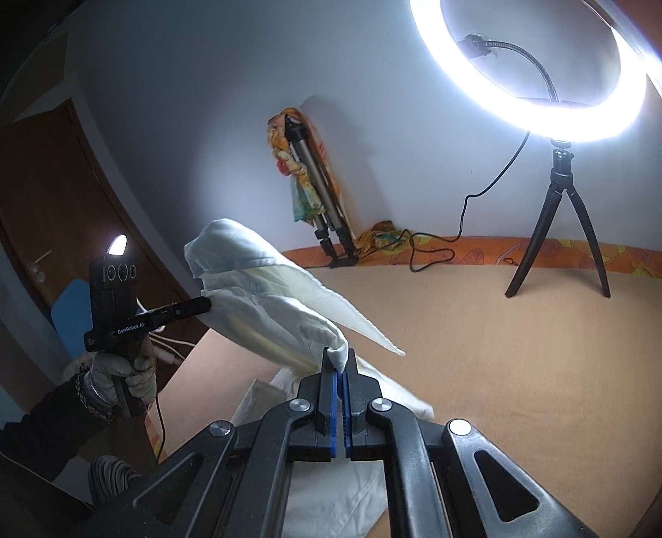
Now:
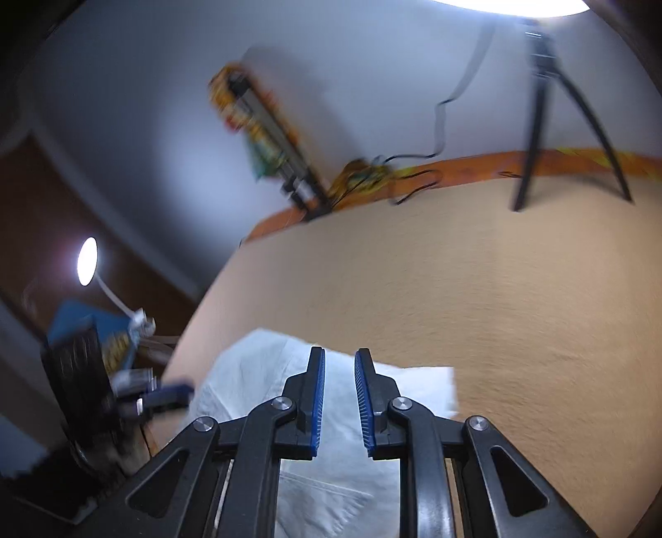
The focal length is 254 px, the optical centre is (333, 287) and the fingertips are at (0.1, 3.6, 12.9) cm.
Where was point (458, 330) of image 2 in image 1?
[443, 386]
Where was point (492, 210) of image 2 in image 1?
[490, 293]
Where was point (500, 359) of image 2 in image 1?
[471, 410]
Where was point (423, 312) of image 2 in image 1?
[418, 368]
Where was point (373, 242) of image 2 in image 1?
[390, 302]
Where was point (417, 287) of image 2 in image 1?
[419, 347]
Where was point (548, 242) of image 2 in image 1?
[528, 326]
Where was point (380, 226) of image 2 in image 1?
[395, 288]
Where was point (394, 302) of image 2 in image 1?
[399, 356]
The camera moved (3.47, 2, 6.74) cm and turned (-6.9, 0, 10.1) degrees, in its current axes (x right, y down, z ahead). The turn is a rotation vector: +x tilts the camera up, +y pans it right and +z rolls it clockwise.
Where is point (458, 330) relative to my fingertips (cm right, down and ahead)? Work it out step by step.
Same point in image 1: (443, 386)
Lens distortion: too large to triangulate
Estimated depth: about 19.0 cm
Right of the camera: about 10.3 cm
Down from the camera: about 3.6 cm
From the fingertips = (right, down, depth) - fingertips = (10.3, 3.6, 19.0) - (0.1, 3.6, 12.9) = (10.2, 0.0, 6.1) cm
Would the fingertips close on that exact spot? no
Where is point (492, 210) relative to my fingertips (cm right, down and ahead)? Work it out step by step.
Same point in image 1: (490, 293)
Lens distortion: too large to triangulate
Estimated depth: about 23.7 cm
Right of the camera: about 18.0 cm
Down from the camera: about -8.6 cm
From the fingertips = (right, down, depth) - fingertips = (18.0, -8.6, 23.7) - (0.1, 3.6, 12.9) = (17.9, -12.2, 10.8) cm
Would the fingertips close on that exact spot? no
